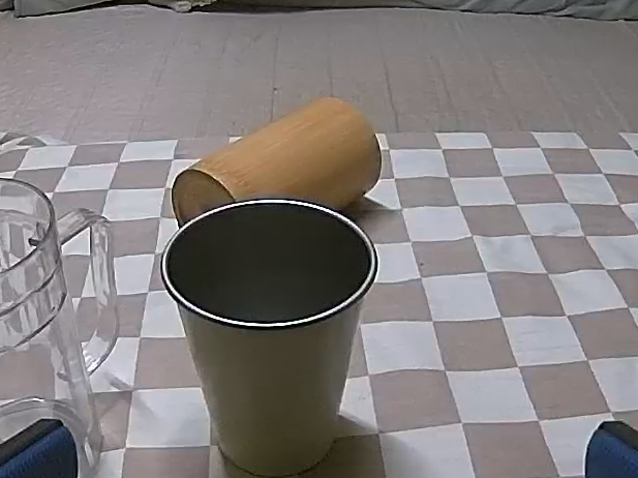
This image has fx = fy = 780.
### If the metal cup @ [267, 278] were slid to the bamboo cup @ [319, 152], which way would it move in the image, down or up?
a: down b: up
b: up

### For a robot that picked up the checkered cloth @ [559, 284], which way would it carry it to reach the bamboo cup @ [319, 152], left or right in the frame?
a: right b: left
b: left

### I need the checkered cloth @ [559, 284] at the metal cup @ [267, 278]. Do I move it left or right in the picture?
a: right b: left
b: left

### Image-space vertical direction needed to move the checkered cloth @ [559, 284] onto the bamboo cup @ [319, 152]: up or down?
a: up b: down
a: up

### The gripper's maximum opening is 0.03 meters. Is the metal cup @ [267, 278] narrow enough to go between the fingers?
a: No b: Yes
a: No

